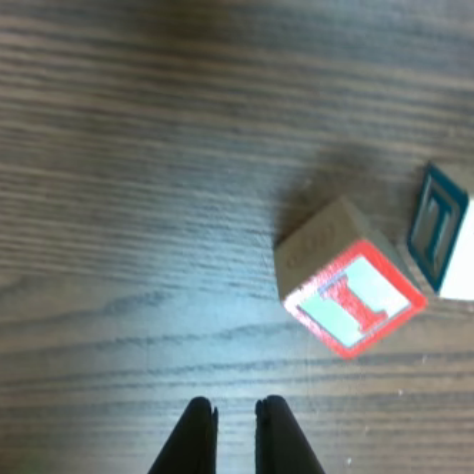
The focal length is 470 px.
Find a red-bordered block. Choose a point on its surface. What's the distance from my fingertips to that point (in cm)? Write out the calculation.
Where the fingertips would meet: at (225, 422), depth: about 9.5 cm
Red-bordered block: at (357, 300), depth: about 12.6 cm
Forward = object depth - fingertip depth = 12.6 - 9.5 = 3.1 cm
Right of the fingertips: about 3.5 cm
Down from the fingertips: about -2.2 cm
Distance = sqrt(forward^2 + right^2 + down^2) = sqrt(3.1^2 + 3.5^2 + (-2.2)^2) = 5.2 cm
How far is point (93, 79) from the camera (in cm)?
12.8
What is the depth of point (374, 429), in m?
0.20
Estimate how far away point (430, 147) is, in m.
0.14
